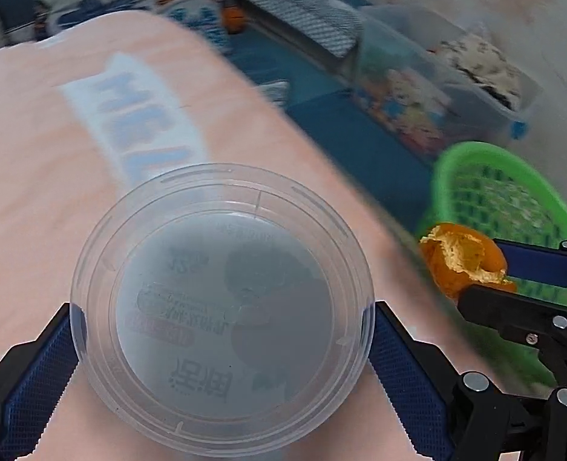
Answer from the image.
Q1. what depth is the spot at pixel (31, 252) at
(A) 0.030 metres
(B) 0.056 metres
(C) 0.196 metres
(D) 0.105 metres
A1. (C) 0.196 metres

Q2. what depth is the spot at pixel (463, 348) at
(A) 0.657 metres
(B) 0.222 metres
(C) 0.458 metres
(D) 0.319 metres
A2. (B) 0.222 metres

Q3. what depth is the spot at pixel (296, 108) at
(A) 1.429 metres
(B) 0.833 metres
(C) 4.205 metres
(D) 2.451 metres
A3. (B) 0.833 metres

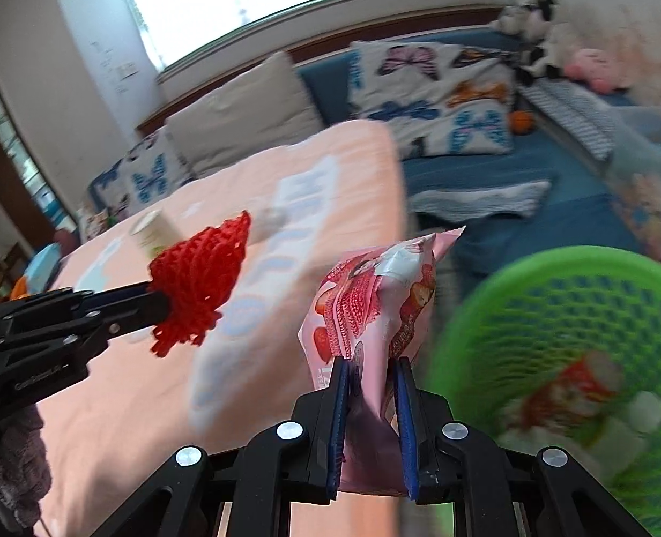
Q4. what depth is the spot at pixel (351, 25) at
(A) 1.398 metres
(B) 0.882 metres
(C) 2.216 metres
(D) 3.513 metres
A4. (A) 1.398 metres

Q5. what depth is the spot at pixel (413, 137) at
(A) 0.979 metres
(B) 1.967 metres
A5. (A) 0.979 metres

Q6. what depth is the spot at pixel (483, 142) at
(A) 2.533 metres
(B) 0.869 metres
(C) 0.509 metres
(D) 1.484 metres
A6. (B) 0.869 metres

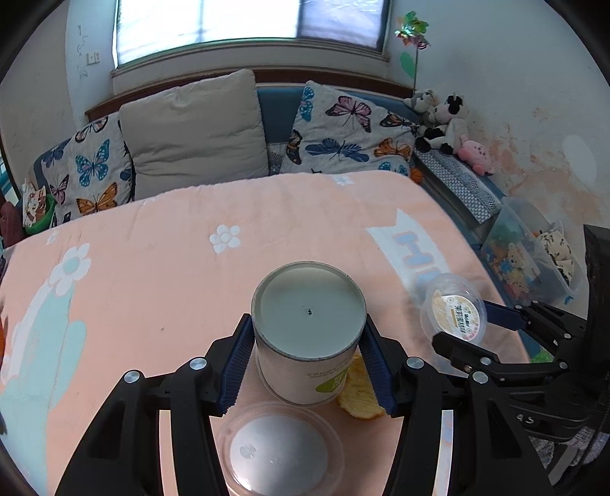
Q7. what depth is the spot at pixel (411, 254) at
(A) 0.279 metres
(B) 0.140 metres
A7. (A) 0.279 metres

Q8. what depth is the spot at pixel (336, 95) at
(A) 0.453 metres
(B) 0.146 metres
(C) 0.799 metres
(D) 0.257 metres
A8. (C) 0.799 metres

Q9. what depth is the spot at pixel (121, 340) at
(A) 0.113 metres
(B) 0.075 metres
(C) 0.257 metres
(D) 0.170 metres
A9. (D) 0.170 metres

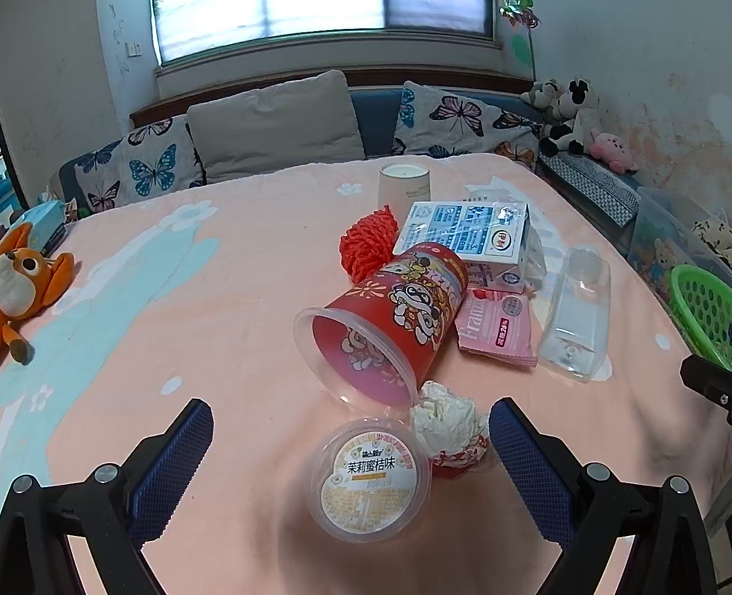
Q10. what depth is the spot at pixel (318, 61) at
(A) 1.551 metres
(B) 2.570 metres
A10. (A) 1.551 metres

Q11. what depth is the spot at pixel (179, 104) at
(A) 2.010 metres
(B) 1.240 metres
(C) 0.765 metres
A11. (B) 1.240 metres

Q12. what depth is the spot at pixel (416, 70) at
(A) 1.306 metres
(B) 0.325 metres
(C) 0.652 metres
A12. (A) 1.306 metres

